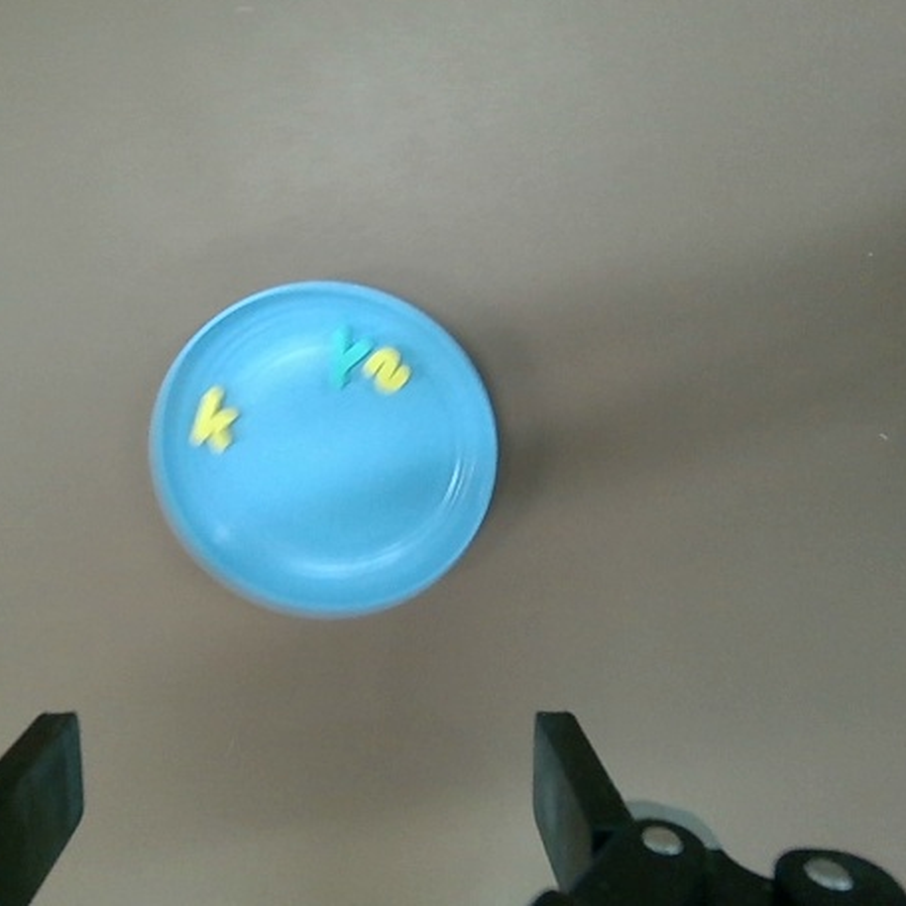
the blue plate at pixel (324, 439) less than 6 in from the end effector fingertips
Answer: no
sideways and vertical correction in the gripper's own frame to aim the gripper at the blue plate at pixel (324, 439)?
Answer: 0.4 in to the left, 1.4 in up
